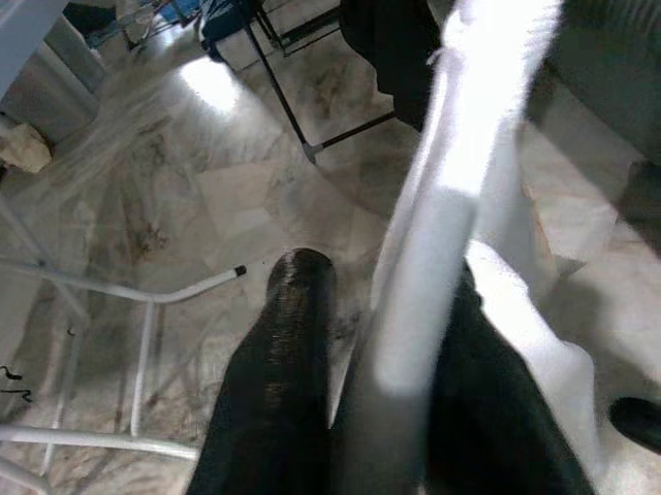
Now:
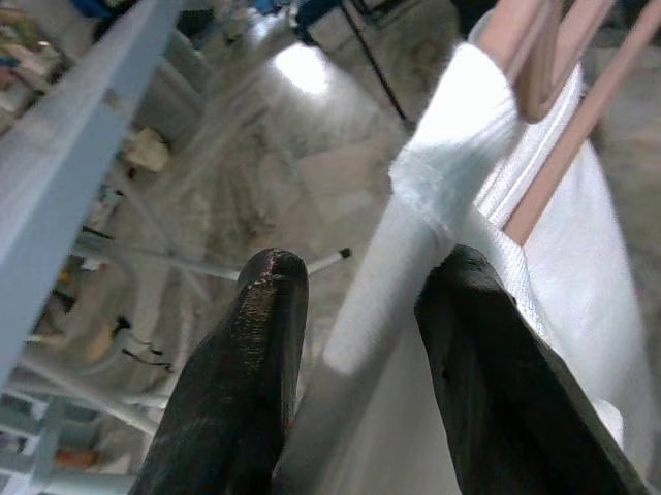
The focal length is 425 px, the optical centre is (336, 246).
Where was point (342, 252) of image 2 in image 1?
[237, 269]
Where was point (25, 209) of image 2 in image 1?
out of view
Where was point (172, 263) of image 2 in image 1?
[46, 276]
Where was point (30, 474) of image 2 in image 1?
out of view
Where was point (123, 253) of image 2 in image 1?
out of view
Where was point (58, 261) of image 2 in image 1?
out of view
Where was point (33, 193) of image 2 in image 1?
out of view
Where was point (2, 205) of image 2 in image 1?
out of view
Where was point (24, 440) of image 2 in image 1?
out of view
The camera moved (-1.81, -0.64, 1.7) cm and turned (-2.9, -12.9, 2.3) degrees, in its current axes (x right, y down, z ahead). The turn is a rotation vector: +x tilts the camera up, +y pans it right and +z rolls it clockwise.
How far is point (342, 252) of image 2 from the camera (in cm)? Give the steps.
Match in image 1: (237, 269)
Lens distortion: small
Without the rotation = (237, 269) rotated by (2.9, 12.9, -2.3) degrees = (335, 249)
Disparity in x = 335 - 342 = -7 px, too small to triangulate
Estimated depth ≈ 106.5 cm
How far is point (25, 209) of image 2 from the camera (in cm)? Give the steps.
Match in image 1: out of view, so can't triangulate
Estimated depth ≈ 38.5 cm
